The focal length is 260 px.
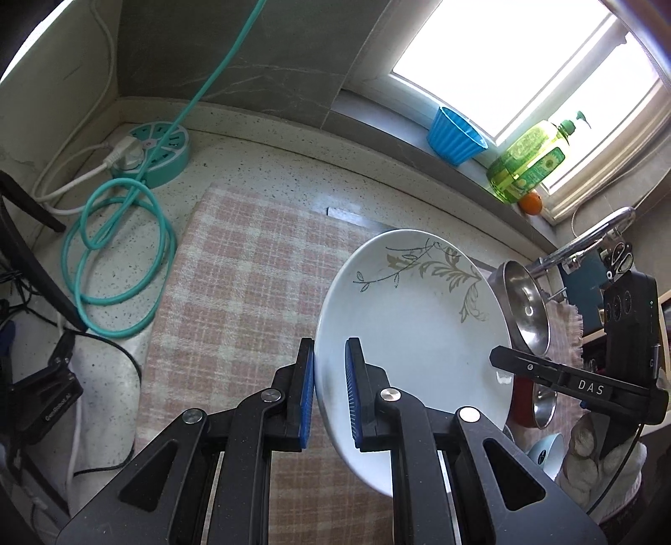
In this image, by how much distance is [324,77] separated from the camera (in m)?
0.264

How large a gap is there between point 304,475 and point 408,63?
1.983 feet

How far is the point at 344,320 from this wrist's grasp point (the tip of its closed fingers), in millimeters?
20

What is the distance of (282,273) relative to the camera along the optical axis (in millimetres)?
236

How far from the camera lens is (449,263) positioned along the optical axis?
0.624ft

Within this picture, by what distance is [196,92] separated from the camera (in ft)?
0.868

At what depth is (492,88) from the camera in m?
0.339

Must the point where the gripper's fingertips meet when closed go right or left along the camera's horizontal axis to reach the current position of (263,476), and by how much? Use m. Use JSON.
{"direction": "left", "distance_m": 0.017}

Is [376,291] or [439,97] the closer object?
[376,291]

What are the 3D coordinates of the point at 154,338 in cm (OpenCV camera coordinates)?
(-13.4, 4.5, 15.9)

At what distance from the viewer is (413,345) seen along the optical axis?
171 mm

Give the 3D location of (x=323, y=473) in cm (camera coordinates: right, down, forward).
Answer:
(-0.6, 16.4, 17.2)

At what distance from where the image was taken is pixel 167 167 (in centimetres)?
24.2

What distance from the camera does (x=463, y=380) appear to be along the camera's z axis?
6.95 inches

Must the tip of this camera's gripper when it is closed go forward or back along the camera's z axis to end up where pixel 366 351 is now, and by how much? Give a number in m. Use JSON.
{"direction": "forward", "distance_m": 0.020}

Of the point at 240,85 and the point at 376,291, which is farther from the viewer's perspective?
the point at 240,85

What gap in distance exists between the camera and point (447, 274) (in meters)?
0.193

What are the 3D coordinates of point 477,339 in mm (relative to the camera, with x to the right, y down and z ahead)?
(126, 52, 192)

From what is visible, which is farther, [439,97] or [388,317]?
[439,97]

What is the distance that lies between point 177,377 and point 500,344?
264 millimetres

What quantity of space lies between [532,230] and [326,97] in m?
0.563

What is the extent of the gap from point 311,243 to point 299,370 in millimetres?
185

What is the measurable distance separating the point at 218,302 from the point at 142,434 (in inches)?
5.19

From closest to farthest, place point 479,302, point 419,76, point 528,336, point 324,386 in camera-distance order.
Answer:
point 324,386, point 479,302, point 528,336, point 419,76

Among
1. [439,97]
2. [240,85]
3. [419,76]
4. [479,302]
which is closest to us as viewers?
[479,302]

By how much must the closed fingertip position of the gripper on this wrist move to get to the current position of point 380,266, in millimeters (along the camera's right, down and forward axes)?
(32, -43, 34)

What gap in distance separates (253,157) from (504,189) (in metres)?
0.480
